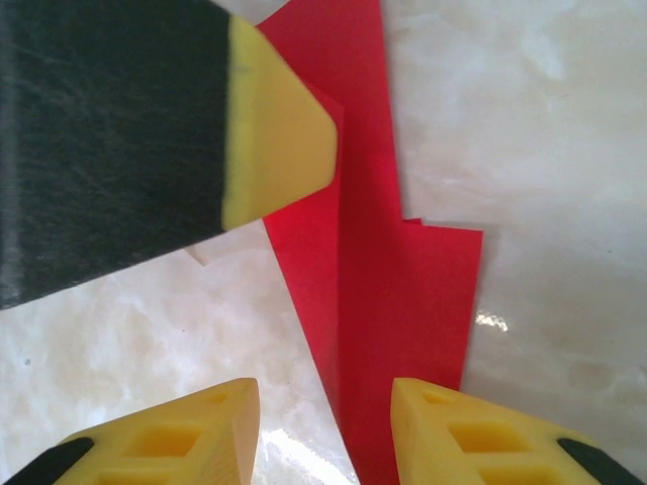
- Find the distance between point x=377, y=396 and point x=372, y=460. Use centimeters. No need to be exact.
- roughly 2 cm
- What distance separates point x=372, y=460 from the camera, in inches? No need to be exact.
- roughly 5 in
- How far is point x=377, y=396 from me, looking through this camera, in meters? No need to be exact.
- roughly 0.12 m
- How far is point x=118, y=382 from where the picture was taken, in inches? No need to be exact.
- roughly 7 in
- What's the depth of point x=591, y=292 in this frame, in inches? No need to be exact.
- roughly 4 in
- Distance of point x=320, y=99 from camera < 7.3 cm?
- no
